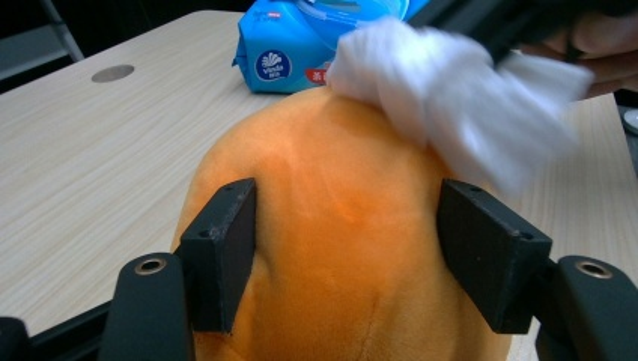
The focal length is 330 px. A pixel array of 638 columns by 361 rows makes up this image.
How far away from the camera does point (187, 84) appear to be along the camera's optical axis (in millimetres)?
359

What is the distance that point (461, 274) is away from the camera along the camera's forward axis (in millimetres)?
82

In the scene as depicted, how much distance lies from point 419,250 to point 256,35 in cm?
26.7

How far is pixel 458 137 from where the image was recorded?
9.0cm

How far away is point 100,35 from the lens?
1.607m

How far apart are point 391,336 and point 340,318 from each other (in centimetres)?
1.8

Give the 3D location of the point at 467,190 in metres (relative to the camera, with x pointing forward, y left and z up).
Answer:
(0.085, -0.039, -0.002)

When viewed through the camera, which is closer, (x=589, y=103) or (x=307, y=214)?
(x=307, y=214)

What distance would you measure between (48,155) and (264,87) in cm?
19.5

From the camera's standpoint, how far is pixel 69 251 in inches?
7.87

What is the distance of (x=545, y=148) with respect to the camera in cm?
8.6

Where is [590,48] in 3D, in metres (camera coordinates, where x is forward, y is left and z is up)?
(0.111, -0.093, 0.045)

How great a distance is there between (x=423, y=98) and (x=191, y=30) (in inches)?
20.01

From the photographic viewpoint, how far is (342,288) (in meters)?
0.086

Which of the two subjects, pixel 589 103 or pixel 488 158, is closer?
pixel 488 158

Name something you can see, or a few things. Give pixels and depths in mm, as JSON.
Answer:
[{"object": "plush toy", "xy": [339, 226], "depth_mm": 85}]

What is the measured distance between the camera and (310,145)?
9.9 cm

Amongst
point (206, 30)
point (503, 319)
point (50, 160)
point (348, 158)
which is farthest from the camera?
point (206, 30)
